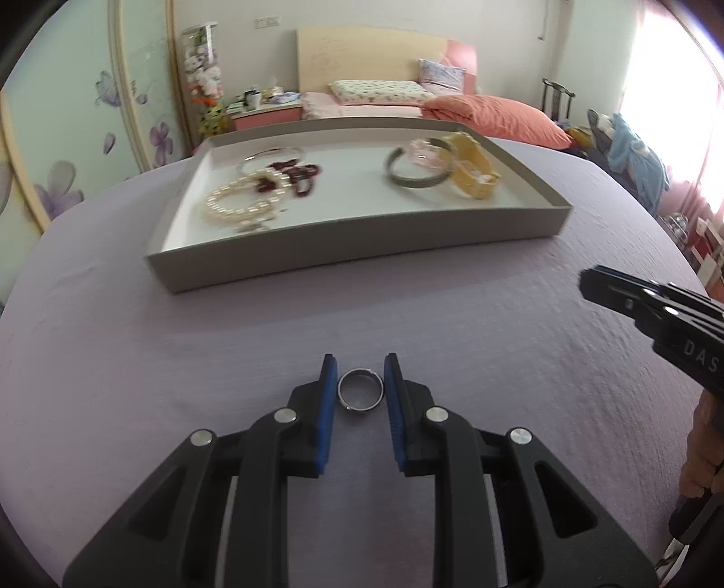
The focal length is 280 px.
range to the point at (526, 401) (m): 0.12
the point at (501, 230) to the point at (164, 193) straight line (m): 0.33
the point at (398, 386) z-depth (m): 0.10
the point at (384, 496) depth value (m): 0.09
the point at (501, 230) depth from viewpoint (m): 0.19
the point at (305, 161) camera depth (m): 0.26
